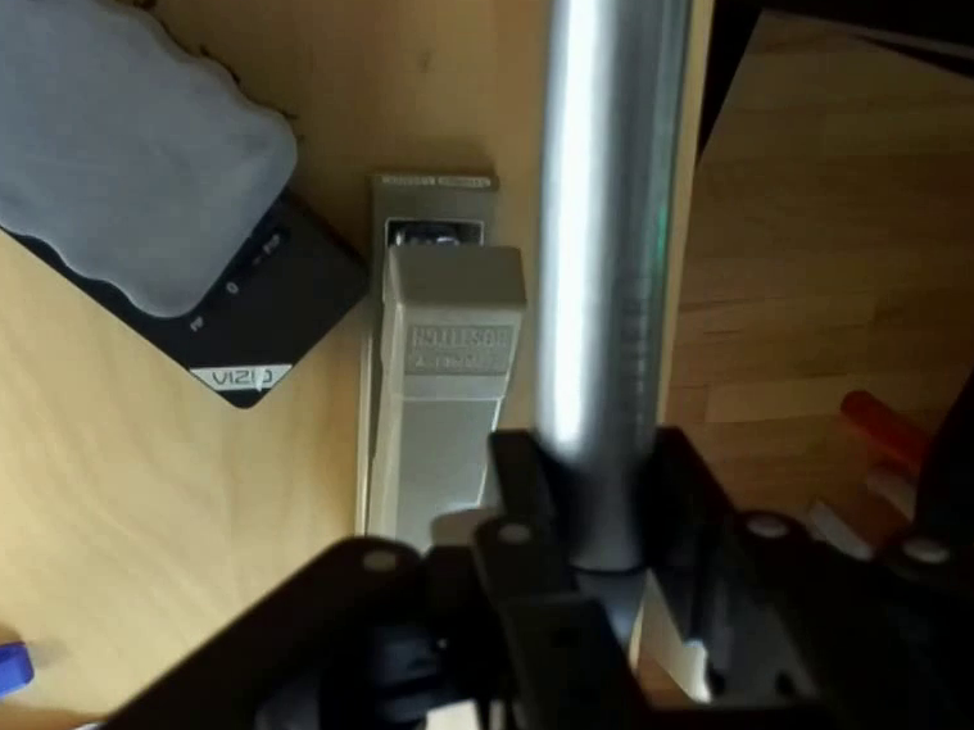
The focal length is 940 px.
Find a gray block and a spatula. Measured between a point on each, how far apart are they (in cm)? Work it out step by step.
Gray block: at (25, 100), depth ≈ 20.7 cm
Spatula: at (616, 190), depth ≈ 13.8 cm
Difference across the image ≈ 12.0 cm
Depth difference = 20.7 − 13.8 = 6.9 cm
Straight-line distance = √(difference across the image² + depth difference²) = √(12.0² + 6.9²) = 13.8 cm
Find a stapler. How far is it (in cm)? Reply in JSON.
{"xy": [447, 384], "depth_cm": 23.4}
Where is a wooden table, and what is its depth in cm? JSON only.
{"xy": [145, 459], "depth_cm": 29.6}
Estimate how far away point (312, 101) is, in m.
0.254
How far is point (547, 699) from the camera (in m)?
0.088
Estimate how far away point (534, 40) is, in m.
0.255
